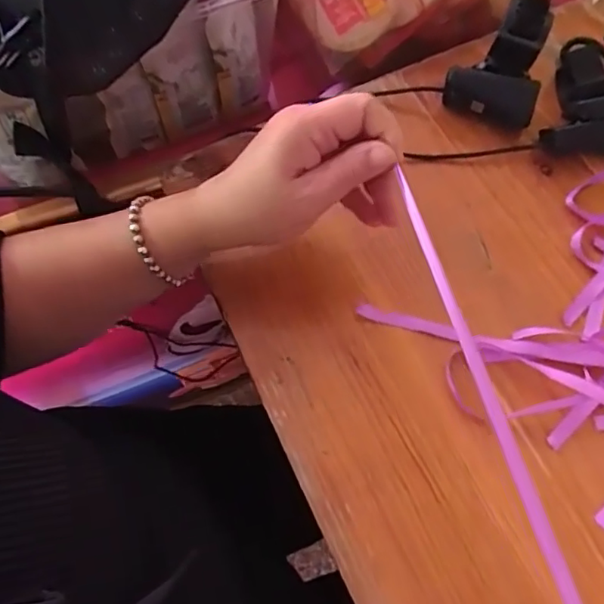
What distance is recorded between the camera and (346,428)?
37.6 centimetres

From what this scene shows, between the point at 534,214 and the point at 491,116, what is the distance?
8.6 centimetres

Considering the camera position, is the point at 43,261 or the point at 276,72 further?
the point at 276,72

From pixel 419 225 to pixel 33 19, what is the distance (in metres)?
0.285

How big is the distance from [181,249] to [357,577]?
22.2 centimetres

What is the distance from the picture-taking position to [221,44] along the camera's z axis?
457 millimetres

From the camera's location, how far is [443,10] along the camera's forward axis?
49.6 centimetres

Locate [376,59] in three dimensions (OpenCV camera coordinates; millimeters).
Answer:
(67, -219, 521)

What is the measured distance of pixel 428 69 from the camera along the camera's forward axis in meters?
0.498

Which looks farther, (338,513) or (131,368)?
(131,368)

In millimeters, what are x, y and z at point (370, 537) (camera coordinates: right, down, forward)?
(41, 141, 350)

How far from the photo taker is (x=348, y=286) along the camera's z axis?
1.329 ft

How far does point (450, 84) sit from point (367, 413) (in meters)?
0.264

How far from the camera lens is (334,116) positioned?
32.2 centimetres

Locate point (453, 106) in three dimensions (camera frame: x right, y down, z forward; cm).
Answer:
(12.0, -15.5, 46.2)

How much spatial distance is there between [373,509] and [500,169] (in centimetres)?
27.2

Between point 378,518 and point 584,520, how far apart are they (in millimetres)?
122

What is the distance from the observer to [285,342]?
0.399m

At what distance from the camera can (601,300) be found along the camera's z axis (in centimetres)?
40.8

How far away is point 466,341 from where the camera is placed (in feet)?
1.303

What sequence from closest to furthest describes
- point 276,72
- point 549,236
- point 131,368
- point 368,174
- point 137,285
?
point 368,174 < point 137,285 < point 549,236 < point 276,72 < point 131,368

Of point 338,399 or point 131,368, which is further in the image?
point 131,368

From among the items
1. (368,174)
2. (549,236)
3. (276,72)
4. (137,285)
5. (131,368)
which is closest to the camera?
(368,174)
